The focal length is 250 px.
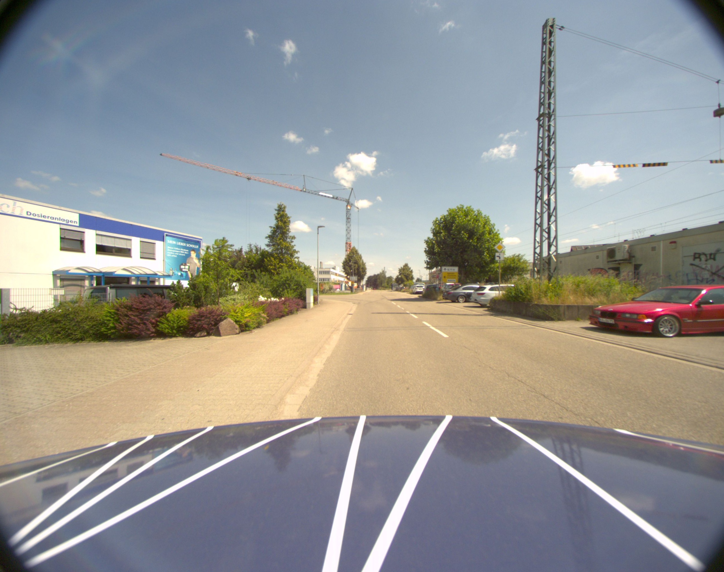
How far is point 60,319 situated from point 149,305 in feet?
8.96

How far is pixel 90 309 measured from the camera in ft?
28.9

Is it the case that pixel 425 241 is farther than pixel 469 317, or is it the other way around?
pixel 425 241

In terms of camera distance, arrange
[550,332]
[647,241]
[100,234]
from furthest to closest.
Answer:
[100,234] → [647,241] → [550,332]

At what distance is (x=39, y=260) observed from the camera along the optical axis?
1376 centimetres

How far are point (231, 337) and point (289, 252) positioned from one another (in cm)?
1526

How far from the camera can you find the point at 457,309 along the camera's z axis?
643 inches

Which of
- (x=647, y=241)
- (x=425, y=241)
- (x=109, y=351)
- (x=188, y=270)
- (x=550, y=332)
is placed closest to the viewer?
(x=109, y=351)

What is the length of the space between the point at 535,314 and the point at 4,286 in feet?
81.5

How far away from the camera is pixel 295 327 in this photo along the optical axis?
10271 millimetres

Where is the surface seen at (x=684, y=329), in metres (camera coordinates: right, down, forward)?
(8.09, 1.03, 6.41)

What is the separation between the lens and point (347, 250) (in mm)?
75666

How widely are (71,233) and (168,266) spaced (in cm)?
539

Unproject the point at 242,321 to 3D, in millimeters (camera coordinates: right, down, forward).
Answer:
(-3992, 1068, 8428)

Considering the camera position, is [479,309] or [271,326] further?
[479,309]

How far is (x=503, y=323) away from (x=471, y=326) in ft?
5.33

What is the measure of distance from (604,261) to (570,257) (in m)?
2.58

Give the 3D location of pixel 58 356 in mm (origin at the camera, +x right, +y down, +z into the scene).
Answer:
(-8101, 1800, 6760)

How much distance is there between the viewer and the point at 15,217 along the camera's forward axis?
12979mm

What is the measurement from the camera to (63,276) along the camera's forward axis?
1458 centimetres

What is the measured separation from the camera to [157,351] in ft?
22.9

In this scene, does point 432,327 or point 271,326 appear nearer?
point 432,327

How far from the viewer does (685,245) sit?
10.5 meters
